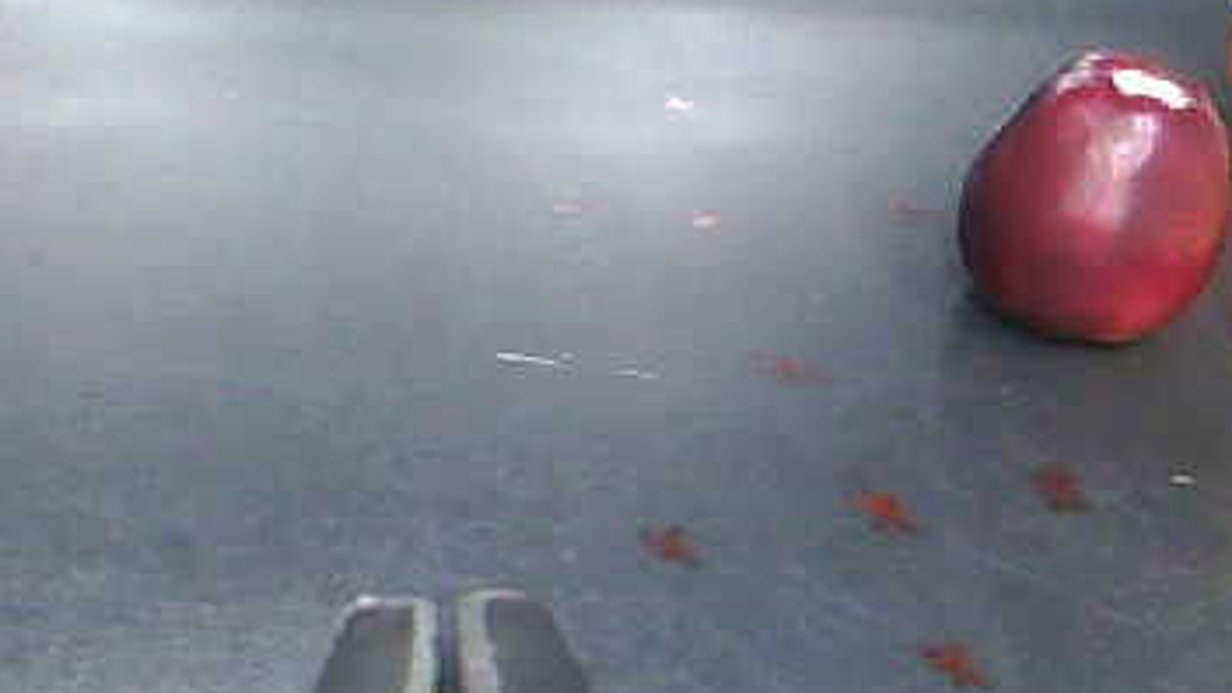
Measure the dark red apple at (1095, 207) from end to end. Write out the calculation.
True size ≈ 8.8 cm
Edges: (1095, 54), (1095, 341)
Size in pixels = 341 − 54 = 287 px
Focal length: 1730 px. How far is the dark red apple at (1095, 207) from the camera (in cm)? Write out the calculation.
Depth = focal length × true size / size in pixels = 1730 × 8.8 / 287 = 53.0 cm
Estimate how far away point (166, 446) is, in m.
0.470
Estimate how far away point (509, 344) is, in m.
0.523
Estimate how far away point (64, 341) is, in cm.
50.2
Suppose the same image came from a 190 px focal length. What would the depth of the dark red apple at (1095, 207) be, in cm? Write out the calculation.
Depth = focal length × true size / size in pixels = 190 × 8.8 / 287 = 5.8 cm
